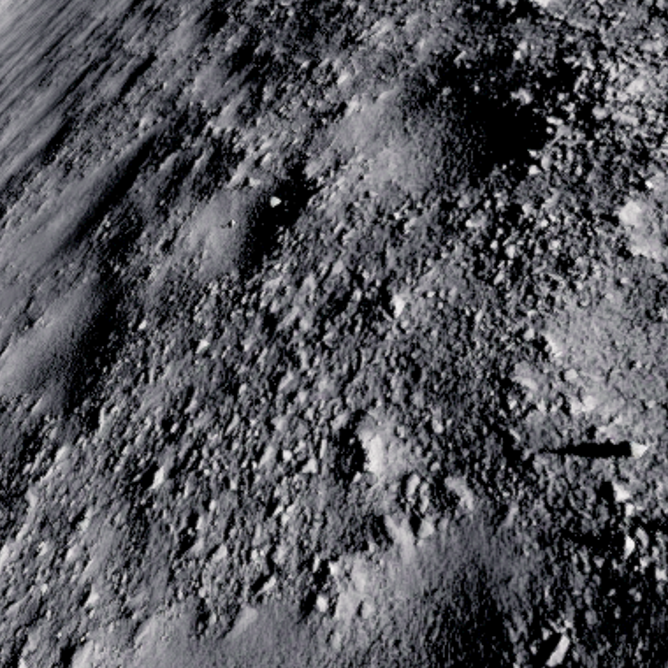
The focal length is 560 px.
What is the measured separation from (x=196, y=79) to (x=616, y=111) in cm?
360

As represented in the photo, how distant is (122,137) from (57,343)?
97.2 inches

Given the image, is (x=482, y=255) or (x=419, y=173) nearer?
(x=482, y=255)

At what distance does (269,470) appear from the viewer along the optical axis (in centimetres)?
184

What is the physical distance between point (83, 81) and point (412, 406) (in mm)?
7123

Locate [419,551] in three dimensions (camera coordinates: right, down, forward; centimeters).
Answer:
(21, 56, 148)

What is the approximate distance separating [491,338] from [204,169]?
2404mm

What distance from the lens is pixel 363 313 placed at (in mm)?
2089

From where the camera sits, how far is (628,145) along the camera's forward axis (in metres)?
2.01

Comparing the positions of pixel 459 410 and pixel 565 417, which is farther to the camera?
pixel 459 410

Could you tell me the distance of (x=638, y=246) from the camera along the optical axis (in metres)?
1.75

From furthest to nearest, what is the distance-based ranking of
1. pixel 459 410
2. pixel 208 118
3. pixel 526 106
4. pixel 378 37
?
1. pixel 208 118
2. pixel 378 37
3. pixel 526 106
4. pixel 459 410

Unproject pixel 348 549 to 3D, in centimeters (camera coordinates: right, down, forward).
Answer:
(3, 59, 156)

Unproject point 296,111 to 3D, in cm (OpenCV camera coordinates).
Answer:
(-25, -132, 336)

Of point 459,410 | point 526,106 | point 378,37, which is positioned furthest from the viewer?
point 378,37

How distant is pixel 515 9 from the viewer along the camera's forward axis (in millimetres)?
2855

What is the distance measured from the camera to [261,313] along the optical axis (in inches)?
92.9

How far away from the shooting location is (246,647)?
150cm

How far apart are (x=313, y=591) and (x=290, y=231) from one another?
1624mm

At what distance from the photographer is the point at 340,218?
98.7 inches

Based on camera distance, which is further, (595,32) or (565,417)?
(595,32)

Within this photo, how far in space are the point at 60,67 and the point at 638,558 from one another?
9.82m

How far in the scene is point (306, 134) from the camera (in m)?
3.13
